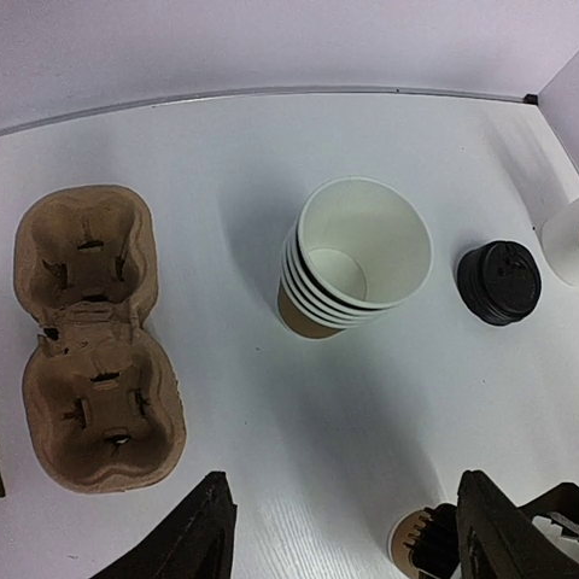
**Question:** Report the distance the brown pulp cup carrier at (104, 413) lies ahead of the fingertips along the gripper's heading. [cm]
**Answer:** 12.2 cm along the approach axis.

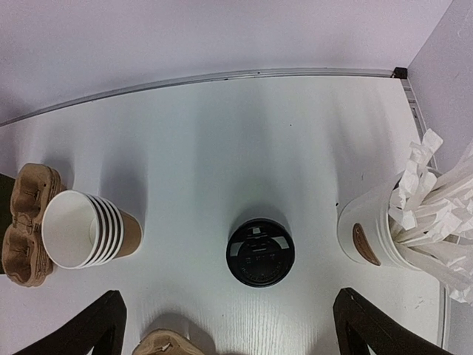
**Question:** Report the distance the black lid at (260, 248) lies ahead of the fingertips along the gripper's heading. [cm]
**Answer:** 18.0 cm along the approach axis.

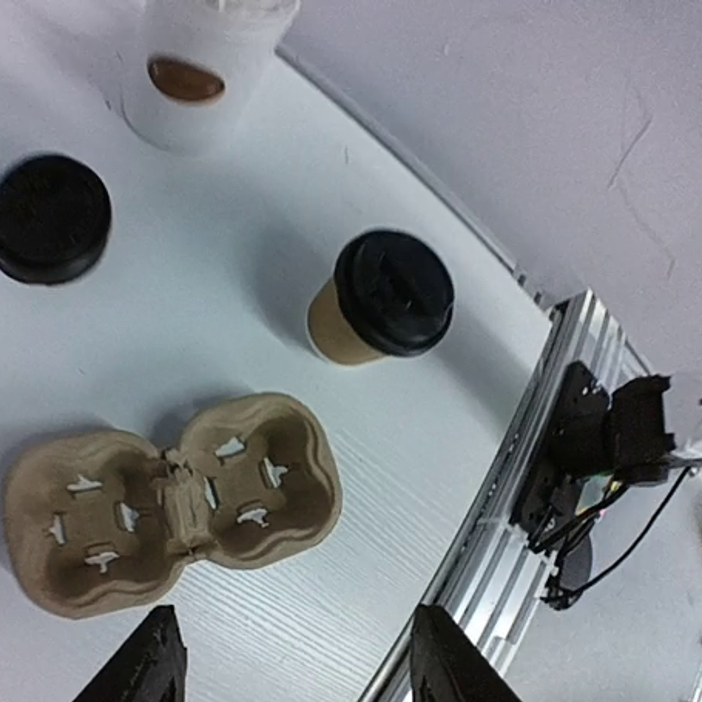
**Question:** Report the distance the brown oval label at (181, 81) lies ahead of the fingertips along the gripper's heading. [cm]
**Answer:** 31.9 cm along the approach axis.

